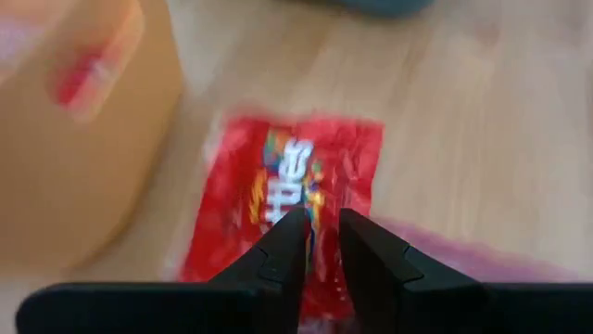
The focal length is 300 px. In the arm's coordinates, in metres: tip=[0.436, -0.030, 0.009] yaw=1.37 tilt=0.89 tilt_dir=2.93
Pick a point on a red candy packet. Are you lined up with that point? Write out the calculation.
Red candy packet: at (289, 165)
Spot straight below the gripper: (326, 222)
Gap right in the picture ≈ -0.014 m
Gap up in the picture ≈ 0.025 m
Picture right, in the arm's axes = (cos(yaw), sin(yaw)) = (cos(1.37), sin(1.37)) = (0.199, 0.980)
Picture up, in the arm's axes = (-sin(yaw), cos(yaw)) = (-0.980, 0.199)
Move = gap right × picture right + gap up × picture up = -0.014 × (0.199, 0.980) + 0.025 × (-0.980, 0.199) = (-0.027, -0.009) m
New position = tip + move = (0.436, -0.030) + (-0.027, -0.009) = (0.409, -0.039) m
Length of the move = √((-0.027)² + (-0.009)²) = 0.028 m
Lined up (within 0.02 m)? 0.028 ≥ 0.02, so no
